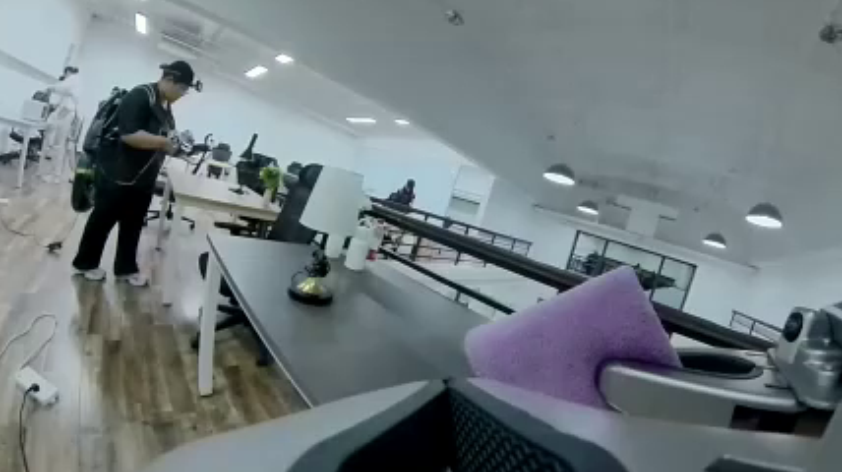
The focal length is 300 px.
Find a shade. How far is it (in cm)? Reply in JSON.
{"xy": [333, 207], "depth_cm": 72.8}
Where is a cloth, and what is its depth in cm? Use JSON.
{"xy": [551, 347], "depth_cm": 16.3}
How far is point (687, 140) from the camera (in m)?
3.60
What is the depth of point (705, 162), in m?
3.84
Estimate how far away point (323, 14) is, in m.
2.44
